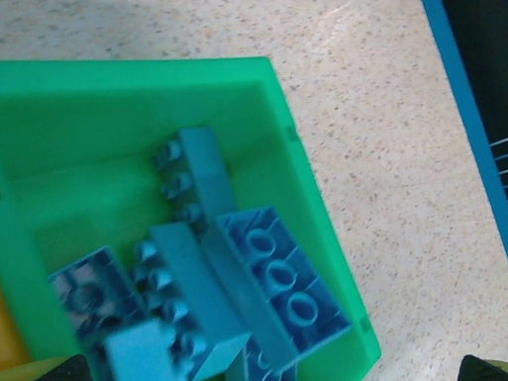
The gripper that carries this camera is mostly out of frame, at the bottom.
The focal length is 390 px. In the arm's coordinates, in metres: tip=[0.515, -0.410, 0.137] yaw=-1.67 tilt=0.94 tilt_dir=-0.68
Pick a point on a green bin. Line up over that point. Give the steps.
Green bin: pixel (131, 75)
Where the gripper would land: (178, 366)
Error right in the image ~ -0.032 m
Error up in the image ~ 0.096 m
Image right, in the arm's axes = (cos(yaw), sin(yaw)) = (cos(-1.67), sin(-1.67)) = (-0.099, -0.995)
Image up, in the arm's axes = (-sin(yaw), cos(yaw)) = (0.995, -0.099)
Move = error right * image right + error up * image up = -0.032 * (-0.099, -0.995) + 0.096 * (0.995, -0.099) = (0.099, 0.022) m
Target = tip + move = (0.515, -0.410) + (0.099, 0.022) = (0.614, -0.388) m
Length of the move = sqrt(0.099**2 + 0.022**2) = 0.101 m
Lined up already (within 0.02 m)? 0.101 >= 0.02, so no
